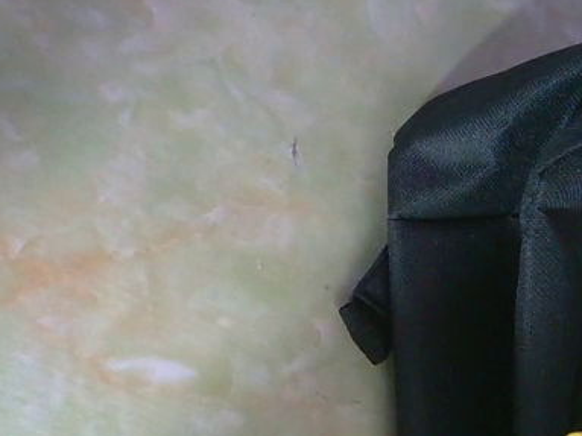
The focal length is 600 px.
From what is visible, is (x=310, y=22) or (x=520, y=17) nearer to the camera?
(x=310, y=22)

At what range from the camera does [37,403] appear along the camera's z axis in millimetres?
169

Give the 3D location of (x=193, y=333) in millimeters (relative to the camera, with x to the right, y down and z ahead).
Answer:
(-32, 38, 194)

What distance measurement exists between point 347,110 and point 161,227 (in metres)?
0.084

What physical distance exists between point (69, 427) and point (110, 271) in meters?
0.048

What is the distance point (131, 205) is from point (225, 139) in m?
0.039

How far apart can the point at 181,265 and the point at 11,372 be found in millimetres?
59

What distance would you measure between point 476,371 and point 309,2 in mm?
145

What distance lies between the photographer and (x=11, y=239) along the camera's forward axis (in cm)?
16.6

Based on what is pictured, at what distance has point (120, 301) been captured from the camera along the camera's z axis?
0.182 m

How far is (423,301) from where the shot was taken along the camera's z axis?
0.698 ft

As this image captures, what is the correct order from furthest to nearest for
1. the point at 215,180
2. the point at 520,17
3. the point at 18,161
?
the point at 520,17
the point at 215,180
the point at 18,161

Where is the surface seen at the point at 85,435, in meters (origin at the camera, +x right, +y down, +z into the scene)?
(-0.062, 0.066, 0.176)

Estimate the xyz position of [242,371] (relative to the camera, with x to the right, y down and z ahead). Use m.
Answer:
(-0.017, 0.053, 0.203)

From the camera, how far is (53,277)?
0.172 metres

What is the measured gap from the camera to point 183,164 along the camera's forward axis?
0.193m

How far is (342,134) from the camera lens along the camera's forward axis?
0.225 m

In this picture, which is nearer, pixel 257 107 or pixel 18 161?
pixel 18 161

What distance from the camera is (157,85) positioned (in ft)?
0.619

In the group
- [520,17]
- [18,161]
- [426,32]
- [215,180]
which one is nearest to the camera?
[18,161]

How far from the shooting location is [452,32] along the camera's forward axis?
253mm

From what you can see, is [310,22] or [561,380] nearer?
[561,380]

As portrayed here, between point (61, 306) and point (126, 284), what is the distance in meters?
0.020
